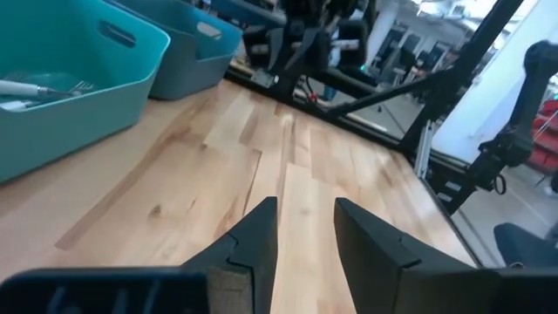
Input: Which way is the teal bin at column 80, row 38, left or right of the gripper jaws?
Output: left
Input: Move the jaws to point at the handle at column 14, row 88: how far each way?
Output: 31.1 centimeters to the left, 2.3 centimeters up
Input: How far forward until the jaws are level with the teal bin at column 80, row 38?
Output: 32.5 centimeters
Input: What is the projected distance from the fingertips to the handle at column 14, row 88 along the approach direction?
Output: 22.4 centimeters
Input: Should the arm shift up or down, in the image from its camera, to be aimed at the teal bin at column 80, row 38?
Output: up
